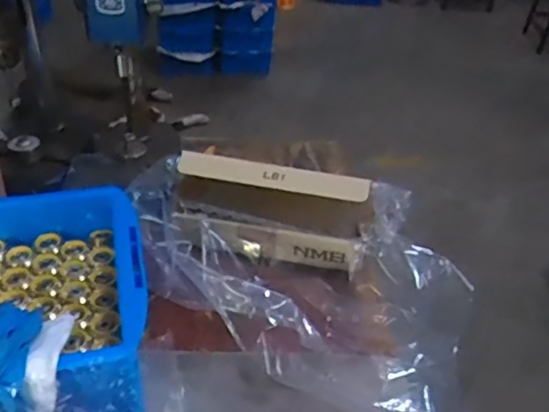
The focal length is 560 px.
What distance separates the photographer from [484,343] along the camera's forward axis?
1.29 metres

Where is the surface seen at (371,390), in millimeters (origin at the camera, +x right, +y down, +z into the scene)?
(97, 184, 554)

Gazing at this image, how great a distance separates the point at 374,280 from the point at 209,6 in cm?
174.0

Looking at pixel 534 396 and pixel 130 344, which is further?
pixel 534 396

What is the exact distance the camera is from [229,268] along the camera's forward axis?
25.37 inches

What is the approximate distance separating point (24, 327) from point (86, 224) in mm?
178

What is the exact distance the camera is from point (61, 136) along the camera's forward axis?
82.2 cm

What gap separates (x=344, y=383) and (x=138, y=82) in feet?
1.60

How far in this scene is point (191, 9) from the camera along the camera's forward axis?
2.08 metres

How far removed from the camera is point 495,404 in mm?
1301

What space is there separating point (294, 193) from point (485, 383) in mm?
905

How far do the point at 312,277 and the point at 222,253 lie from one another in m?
0.11

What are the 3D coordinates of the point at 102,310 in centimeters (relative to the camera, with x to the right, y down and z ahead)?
(-16.3, 9.9, 52.7)

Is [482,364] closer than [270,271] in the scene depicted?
No

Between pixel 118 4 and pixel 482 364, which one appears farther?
pixel 482 364

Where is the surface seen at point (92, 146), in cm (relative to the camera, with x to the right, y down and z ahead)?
(-29.1, -9.5, 88.8)

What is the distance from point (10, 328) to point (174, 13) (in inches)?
73.98

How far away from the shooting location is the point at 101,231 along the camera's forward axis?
2.031ft

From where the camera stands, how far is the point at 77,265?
1.894 feet

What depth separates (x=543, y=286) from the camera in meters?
1.48

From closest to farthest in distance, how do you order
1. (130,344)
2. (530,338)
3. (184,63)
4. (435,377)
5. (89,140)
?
(130,344) < (435,377) < (89,140) < (530,338) < (184,63)

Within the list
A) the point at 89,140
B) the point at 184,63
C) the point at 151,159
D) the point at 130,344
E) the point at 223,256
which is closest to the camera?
the point at 130,344

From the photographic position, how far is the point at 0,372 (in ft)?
1.33
